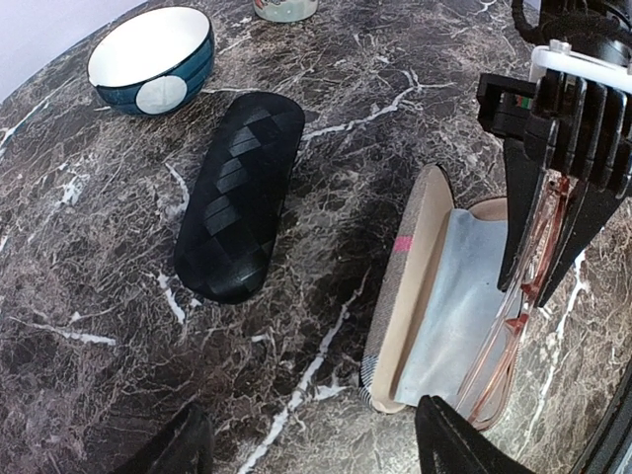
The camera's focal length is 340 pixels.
Does the camera see the surface at [122, 79] from a shorter distance than the surface at [98, 456]? Write 1 for yes and 0 for no.
0

What's the distance to the surface at [235, 129] from the camera position?
8.7 inches.

what depth is the surface at [60, 21] at
12.1 inches.

I'm trying to figure out how much farther back the surface at [507, 55] is than the surface at [158, 100]. Any idea?
3.8 inches.

For this image, determine the depth of the surface at [247, 370].
7.9 inches.

